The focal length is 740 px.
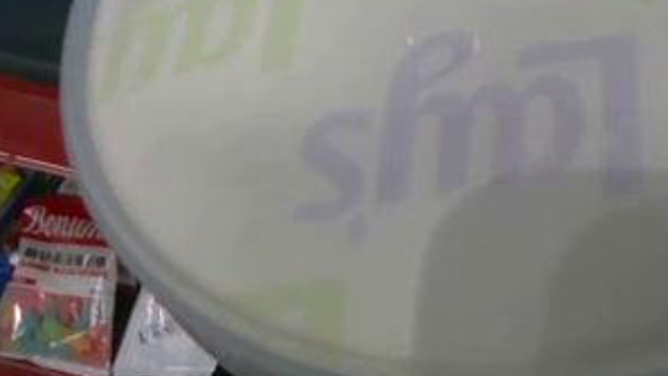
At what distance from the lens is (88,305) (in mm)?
703

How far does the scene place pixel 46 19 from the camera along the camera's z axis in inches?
14.17

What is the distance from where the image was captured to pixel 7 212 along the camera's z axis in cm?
76.5

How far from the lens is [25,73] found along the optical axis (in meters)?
0.338

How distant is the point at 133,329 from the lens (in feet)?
2.265
